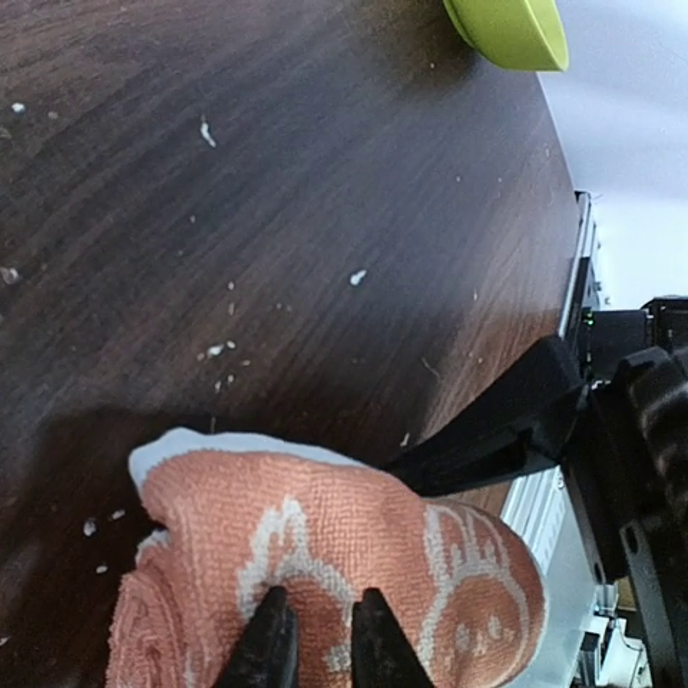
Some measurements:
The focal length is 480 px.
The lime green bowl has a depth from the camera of 200 millimeters.
